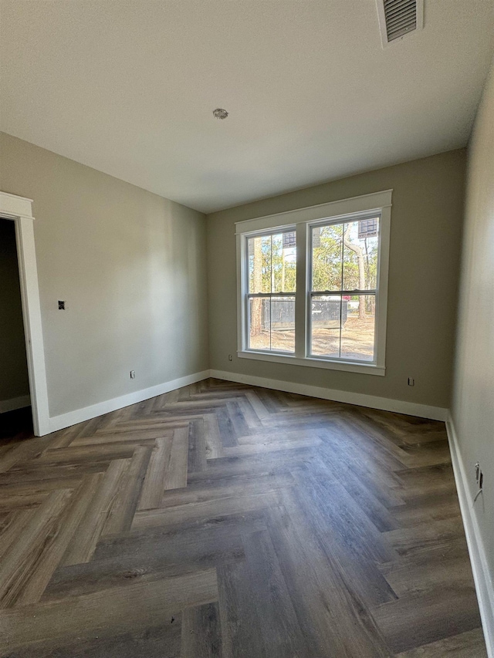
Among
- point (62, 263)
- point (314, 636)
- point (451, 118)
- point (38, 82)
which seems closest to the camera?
point (314, 636)

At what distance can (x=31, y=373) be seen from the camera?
271 centimetres

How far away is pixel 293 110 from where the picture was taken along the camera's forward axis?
7.11ft

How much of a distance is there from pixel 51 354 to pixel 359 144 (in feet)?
12.2

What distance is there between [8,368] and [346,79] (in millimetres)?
4647

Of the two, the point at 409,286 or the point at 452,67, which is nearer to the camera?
the point at 452,67

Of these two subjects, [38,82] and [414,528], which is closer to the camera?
[414,528]

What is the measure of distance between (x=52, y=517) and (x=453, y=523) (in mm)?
2431

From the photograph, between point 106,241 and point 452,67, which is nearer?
point 452,67

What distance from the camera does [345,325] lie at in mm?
3596

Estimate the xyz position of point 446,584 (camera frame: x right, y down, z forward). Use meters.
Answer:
(0.92, 1.18, 1.27)

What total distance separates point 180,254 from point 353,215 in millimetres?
2526

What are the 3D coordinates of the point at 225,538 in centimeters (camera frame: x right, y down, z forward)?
(-12, 117, 153)

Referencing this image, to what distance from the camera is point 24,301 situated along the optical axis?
264cm

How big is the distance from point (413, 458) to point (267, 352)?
237cm

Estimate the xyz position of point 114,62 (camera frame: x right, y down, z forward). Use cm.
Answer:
(-84, -168, 173)

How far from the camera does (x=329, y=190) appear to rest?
3.50 metres

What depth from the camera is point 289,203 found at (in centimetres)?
383

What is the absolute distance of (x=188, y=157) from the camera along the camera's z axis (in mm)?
2865

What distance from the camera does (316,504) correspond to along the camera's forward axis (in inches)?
70.5

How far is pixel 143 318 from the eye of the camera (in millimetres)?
3770

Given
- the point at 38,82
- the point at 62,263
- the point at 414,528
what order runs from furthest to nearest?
the point at 62,263 → the point at 38,82 → the point at 414,528

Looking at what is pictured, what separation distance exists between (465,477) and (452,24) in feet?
8.77
